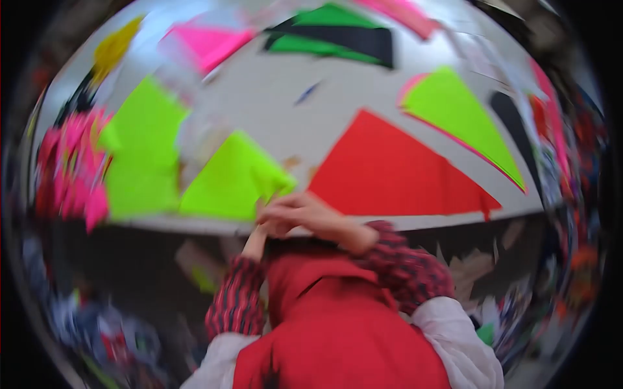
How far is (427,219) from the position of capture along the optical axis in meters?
0.60

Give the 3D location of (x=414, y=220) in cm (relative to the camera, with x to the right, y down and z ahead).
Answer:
(34.8, 10.1, 59.1)

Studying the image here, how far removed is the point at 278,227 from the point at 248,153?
0.27 metres

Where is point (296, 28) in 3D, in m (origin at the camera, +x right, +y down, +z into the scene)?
(-0.046, -0.617, 0.582)

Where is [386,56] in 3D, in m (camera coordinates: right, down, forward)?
(0.308, -0.525, 0.617)

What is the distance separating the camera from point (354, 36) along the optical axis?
0.59 metres

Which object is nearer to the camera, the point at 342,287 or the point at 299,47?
the point at 342,287

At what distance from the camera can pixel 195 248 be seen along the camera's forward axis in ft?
4.30

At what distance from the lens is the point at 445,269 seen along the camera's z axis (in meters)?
0.27

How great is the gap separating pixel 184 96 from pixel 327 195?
0.60 metres

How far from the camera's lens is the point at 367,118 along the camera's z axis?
1.924 ft

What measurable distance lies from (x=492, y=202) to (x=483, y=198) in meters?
0.09

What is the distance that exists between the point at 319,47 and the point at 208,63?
1.346 ft

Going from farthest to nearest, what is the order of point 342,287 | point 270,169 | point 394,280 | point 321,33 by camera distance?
point 321,33 > point 270,169 > point 342,287 > point 394,280

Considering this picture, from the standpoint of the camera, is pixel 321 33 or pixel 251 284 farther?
pixel 321 33

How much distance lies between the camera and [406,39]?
635 mm

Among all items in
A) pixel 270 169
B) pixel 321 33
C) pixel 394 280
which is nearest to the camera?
pixel 394 280

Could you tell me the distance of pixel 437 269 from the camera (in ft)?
0.89

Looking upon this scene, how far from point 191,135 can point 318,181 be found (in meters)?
0.43

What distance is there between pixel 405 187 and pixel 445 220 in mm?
229

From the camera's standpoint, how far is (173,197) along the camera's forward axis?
55.4cm

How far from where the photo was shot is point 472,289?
1431 millimetres

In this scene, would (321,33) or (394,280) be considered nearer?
(394,280)
